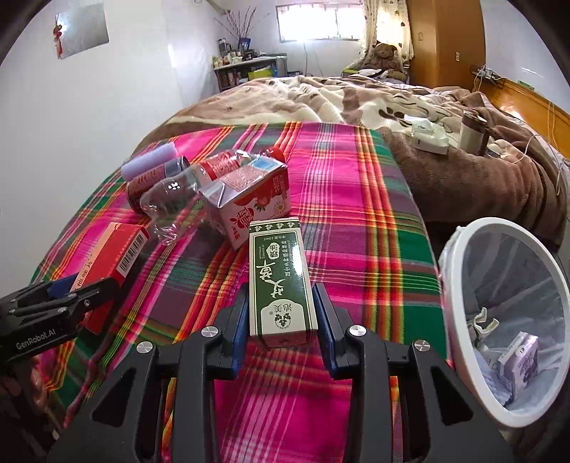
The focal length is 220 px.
### Give me the depth of the white box at (429,139). Tell me briefly.
40.2 cm.

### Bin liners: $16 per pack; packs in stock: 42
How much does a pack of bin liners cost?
$16 per pack

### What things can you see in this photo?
There are cartons, a clear bottle and cans on a plaid cloth, with a white bin, a bed and black grippers around them.

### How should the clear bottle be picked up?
Grip it gently around its body so the thin plastic doesn't get crushed.

### Please tell me whether the brown duvet at (463,178) or point (267,283) is farther from the camera. Answer in a sentence.
I think the brown duvet at (463,178).

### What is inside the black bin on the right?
The bin is white, and it holds a bag liner and some trash.

